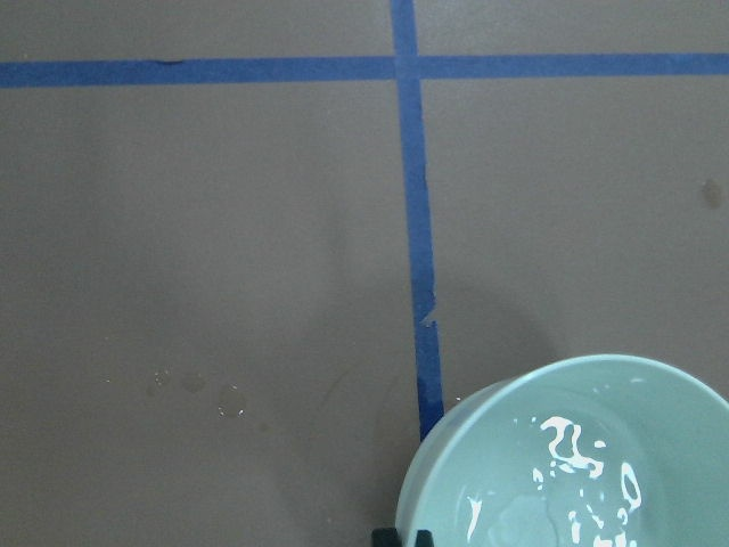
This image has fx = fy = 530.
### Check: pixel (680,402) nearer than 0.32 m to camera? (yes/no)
yes

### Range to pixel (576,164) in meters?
0.227 m

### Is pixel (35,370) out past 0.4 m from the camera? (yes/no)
no

